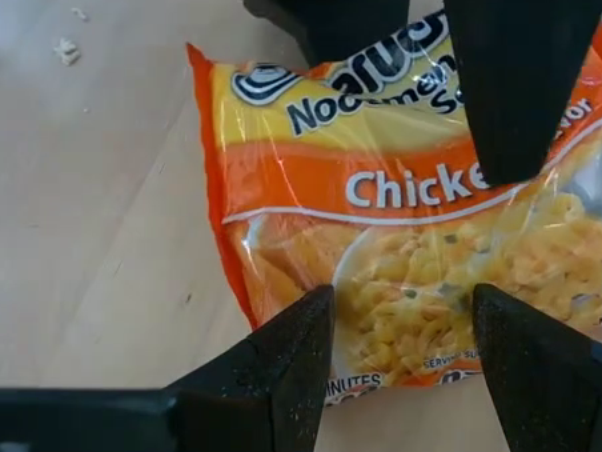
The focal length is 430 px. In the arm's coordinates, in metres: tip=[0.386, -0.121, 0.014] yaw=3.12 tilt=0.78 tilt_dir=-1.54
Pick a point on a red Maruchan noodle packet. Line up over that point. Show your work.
Red Maruchan noodle packet: at (356, 207)
Where the gripper would land: (402, 301)
Gap right in the picture: about -0.011 m
Gap up in the picture: about 0.024 m
Picture right, in the arm's axes = (cos(yaw), sin(yaw)) = (cos(3.12), sin(3.12)) = (-1.000, 0.022)
Picture up, in the arm's axes = (-sin(yaw), cos(yaw)) = (-0.022, -1.000)
Move = gap right * picture right + gap up * picture up = -0.011 * (-1.000, 0.022) + 0.024 * (-0.022, -1.000) = (0.010, -0.024) m
Goal = tip + move = (0.386, -0.121) + (0.010, -0.024) = (0.396, -0.145) m
Length of the move = sqrt(0.010^2 + (-0.024)^2) = 0.026 m
Lined up to begin with (within 0.02 m)? 0.026 >= 0.02, so no
